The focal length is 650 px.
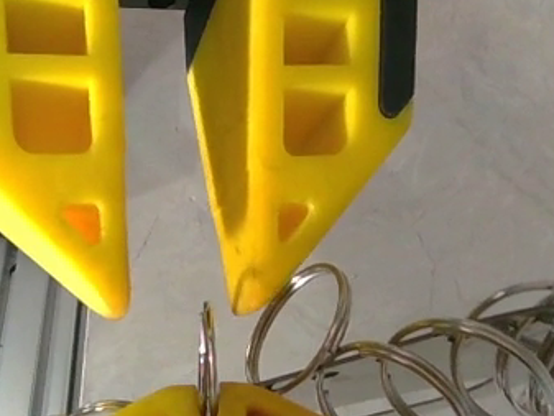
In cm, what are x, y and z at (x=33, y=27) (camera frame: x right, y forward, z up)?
(-3.4, 8.6, 2.5)

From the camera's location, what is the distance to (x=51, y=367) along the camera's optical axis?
1.201 feet

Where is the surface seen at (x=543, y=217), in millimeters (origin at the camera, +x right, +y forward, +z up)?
(199, 513, -7)

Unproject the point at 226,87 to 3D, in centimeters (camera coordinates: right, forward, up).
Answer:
(-0.9, 11.1, 2.1)

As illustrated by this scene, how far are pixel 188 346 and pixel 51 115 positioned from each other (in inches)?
12.60

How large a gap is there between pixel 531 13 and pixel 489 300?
370mm

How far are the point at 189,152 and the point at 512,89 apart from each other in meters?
0.30

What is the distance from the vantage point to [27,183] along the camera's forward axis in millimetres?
83

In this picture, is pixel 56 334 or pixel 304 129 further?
pixel 56 334

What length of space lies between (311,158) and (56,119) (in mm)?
38

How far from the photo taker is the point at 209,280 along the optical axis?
0.42m

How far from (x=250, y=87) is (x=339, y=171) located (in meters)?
0.02

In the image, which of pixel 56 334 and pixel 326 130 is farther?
pixel 56 334

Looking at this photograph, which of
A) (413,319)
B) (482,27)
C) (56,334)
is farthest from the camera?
(482,27)

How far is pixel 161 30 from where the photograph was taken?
1.816ft

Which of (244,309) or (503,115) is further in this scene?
(503,115)

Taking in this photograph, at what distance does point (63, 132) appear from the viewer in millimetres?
88

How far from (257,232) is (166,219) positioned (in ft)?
1.15

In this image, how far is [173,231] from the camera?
0.44m

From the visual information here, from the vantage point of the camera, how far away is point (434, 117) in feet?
1.82

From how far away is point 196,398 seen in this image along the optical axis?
0.282ft

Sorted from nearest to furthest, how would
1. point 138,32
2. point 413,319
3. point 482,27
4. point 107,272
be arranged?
point 107,272, point 413,319, point 138,32, point 482,27

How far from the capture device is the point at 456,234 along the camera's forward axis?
48.5cm
